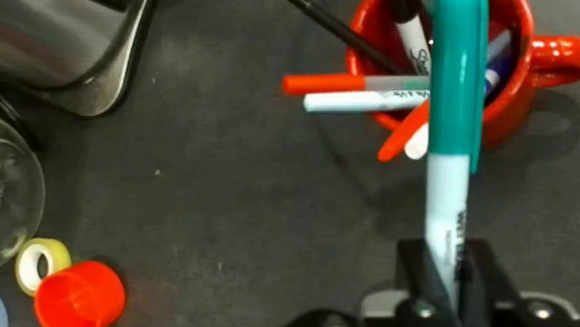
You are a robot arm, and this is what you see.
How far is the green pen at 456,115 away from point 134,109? Roughly 37.6 centimetres.
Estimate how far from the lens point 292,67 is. Roughly 43.1 centimetres.
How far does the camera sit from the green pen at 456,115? Roughly 15.1 centimetres.
